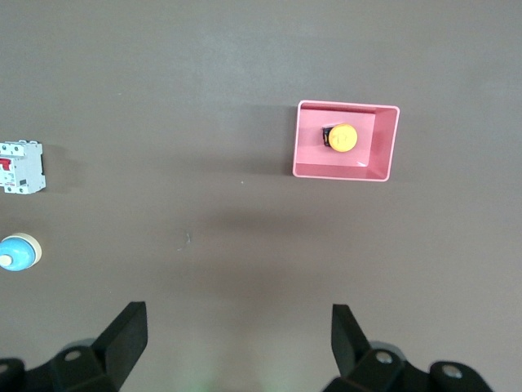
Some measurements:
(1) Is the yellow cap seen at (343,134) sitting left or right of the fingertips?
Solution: right
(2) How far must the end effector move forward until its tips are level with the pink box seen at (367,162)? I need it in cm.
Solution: 37.8
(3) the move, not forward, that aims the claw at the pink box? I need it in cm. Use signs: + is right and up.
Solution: 19.1, 7.4
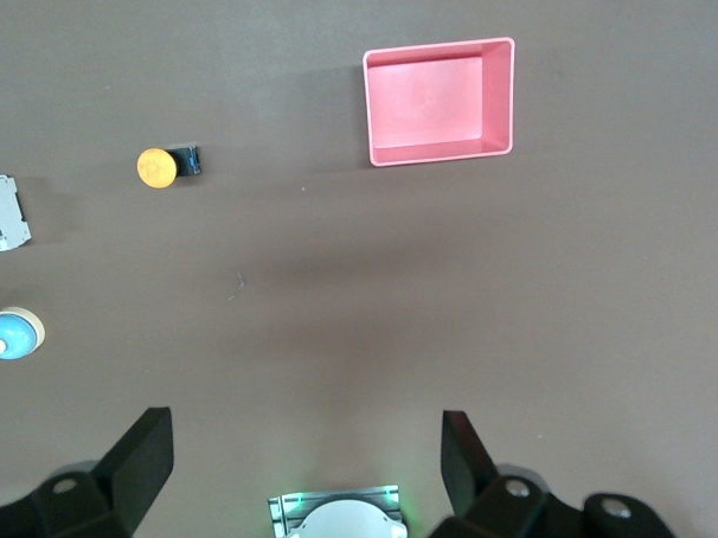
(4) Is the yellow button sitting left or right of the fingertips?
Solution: left
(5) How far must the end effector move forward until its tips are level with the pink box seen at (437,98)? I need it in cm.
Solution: 37.0
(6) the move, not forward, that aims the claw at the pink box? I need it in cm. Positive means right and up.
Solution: 12.1, 19.3
